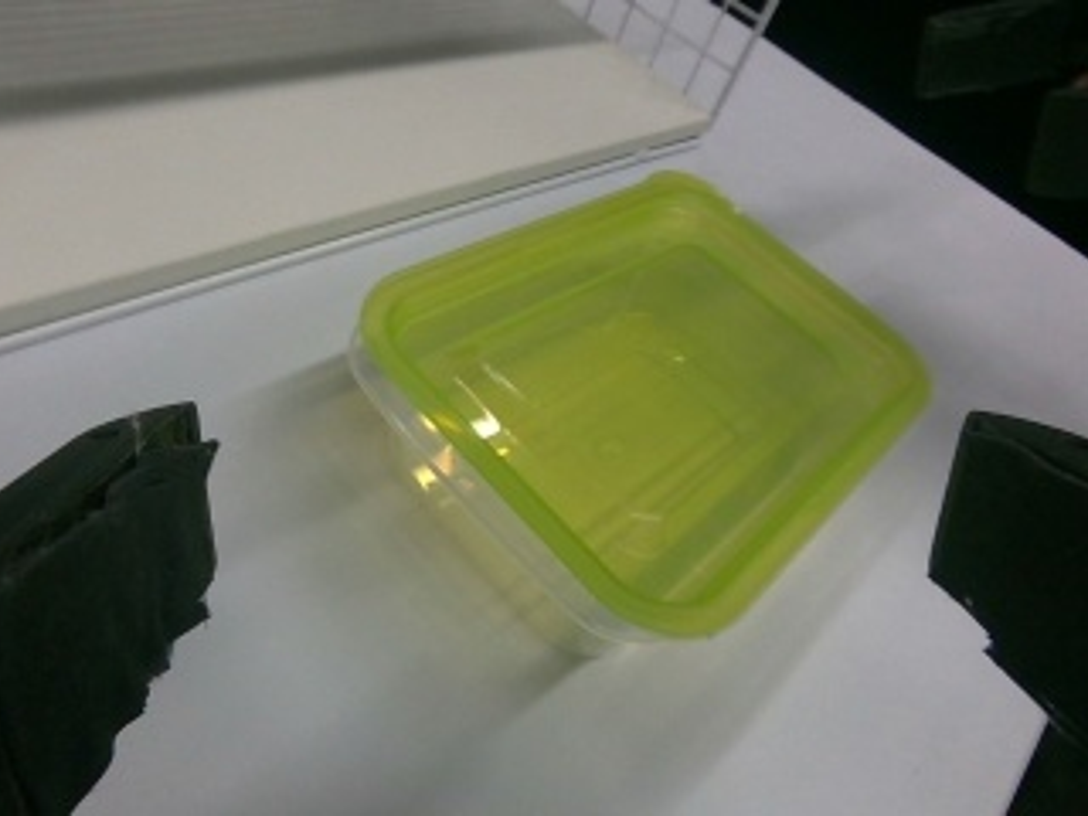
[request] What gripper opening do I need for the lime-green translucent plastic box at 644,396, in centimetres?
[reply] 11.1
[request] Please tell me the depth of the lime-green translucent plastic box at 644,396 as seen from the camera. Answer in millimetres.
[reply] 254
